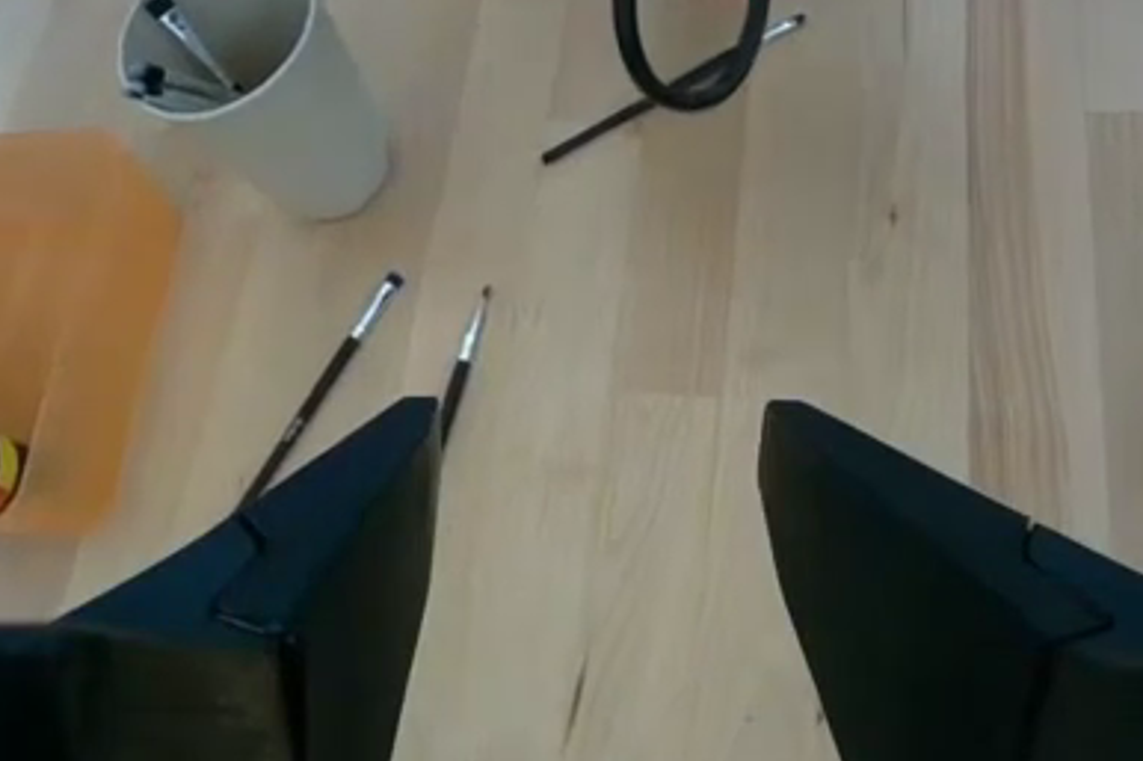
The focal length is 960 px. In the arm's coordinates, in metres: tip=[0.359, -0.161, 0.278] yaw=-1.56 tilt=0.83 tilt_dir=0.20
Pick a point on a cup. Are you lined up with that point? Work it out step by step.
Cup: at (294, 128)
Spot straight below the gripper: (695, 655)
Offset right in the picture ≈ -0.141 m
Offset up in the picture ≈ 0.196 m
Picture right, in the arm's axes = (cos(yaw), sin(yaw)) = (cos(-1.56), sin(-1.56)) = (0.011, -1.000)
Picture up, in the arm's axes = (-sin(yaw), cos(yaw)) = (1.000, 0.011)
Move = offset right × picture right + offset up × picture up = -0.141 × (0.011, -1.000) + 0.196 × (1.000, 0.011) = (0.194, 0.143) m
Goal = tip + move = (0.359, -0.161) + (0.194, 0.143) = (0.553, -0.018) m
Length of the move = √(0.194² + 0.143²) = 0.241 m
Lined up (within 0.02 m)? 0.241 ≥ 0.02, so no
